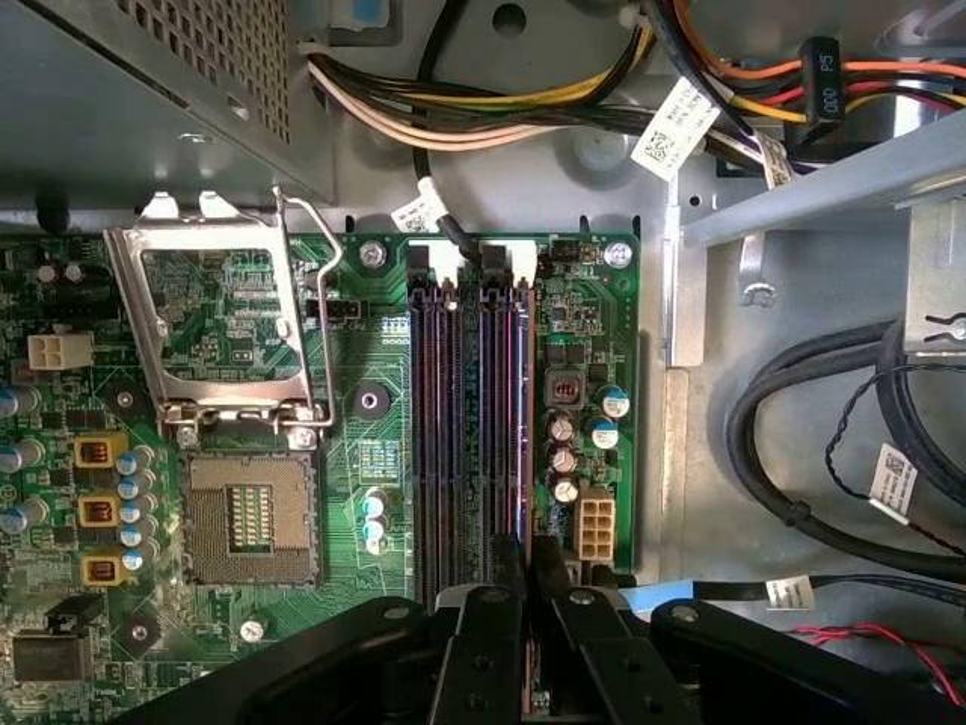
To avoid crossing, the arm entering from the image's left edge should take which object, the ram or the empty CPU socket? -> The empty CPU socket
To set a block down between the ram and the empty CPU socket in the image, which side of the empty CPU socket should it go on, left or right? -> Right
